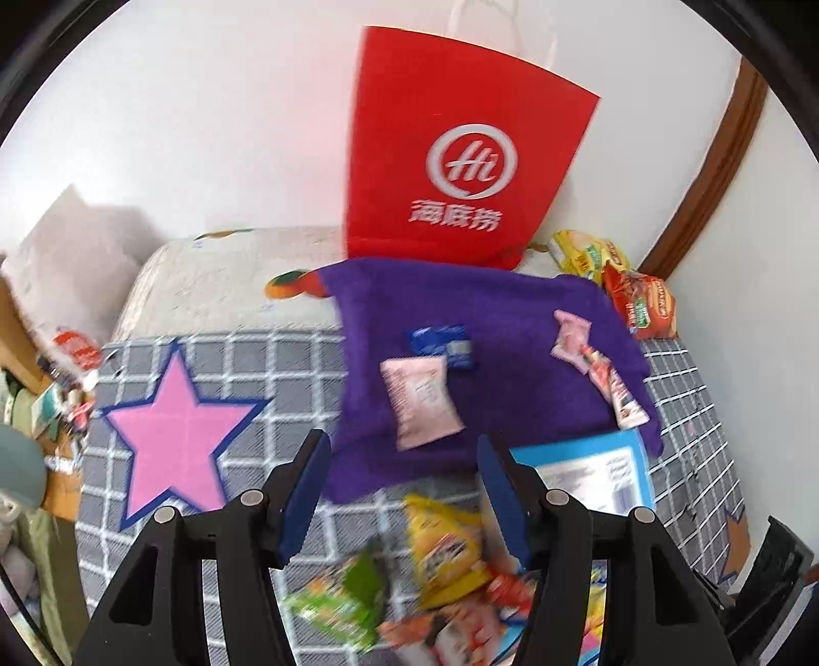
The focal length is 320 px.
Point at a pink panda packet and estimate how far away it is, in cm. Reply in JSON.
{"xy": [425, 410], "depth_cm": 25.2}
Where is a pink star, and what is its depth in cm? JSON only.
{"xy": [177, 433], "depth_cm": 21.7}
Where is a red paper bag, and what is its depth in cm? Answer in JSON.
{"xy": [465, 140], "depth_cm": 22.7}
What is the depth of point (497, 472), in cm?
9.2
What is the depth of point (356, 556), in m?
0.20
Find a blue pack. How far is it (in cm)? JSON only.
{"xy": [433, 340], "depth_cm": 29.1}
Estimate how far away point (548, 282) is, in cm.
36.2
